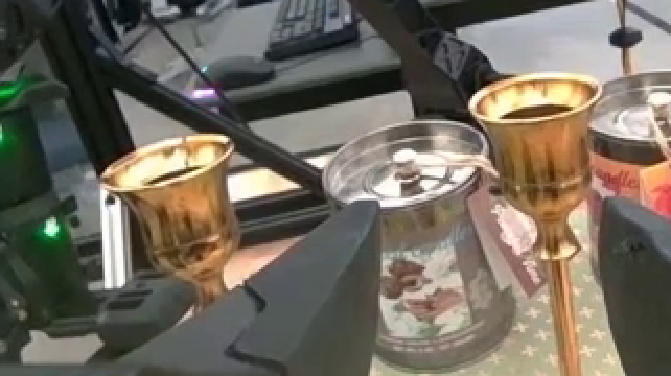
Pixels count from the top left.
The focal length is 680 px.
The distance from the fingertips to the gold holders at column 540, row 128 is 59 millimeters.
